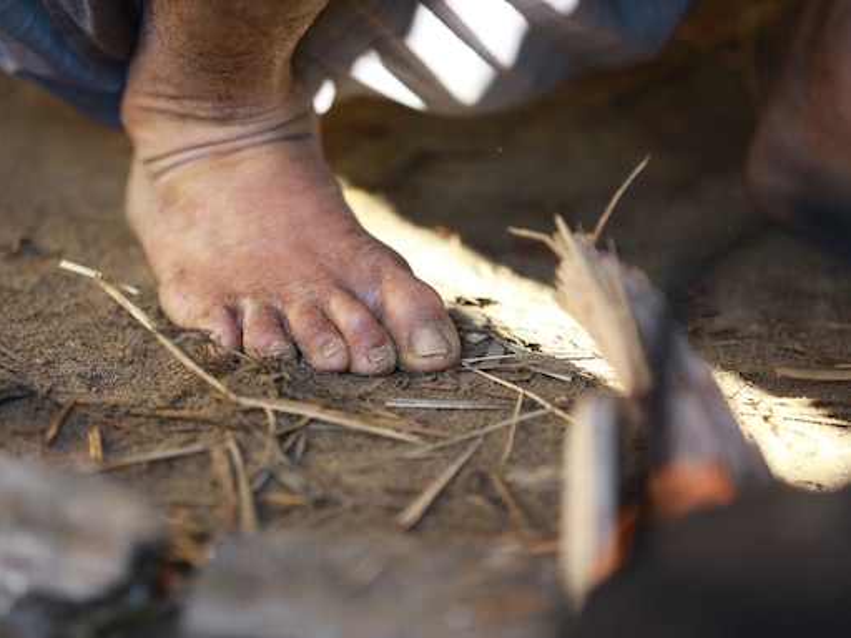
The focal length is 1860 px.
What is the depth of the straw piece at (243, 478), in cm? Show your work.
Opposite edges: (235, 438), (251, 533)
Real size ≈ 2.6 cm
Size in the image = √((251 - 235)² + (533 - 438)²) = 96 px
Depth = focal length · real size / size in the image = 1860 · 2.6 / 96 = 50.4 cm
